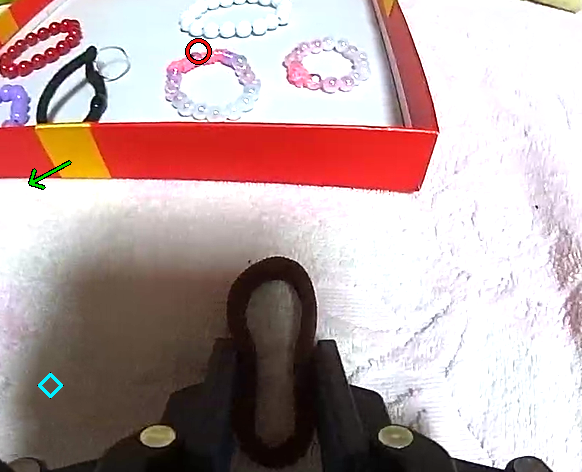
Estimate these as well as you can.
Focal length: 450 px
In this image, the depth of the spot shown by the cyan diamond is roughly 0.119 m.
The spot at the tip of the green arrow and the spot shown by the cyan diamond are 0.097 m apart.
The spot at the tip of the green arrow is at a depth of 0.172 m.
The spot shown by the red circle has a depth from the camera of 0.231 m.
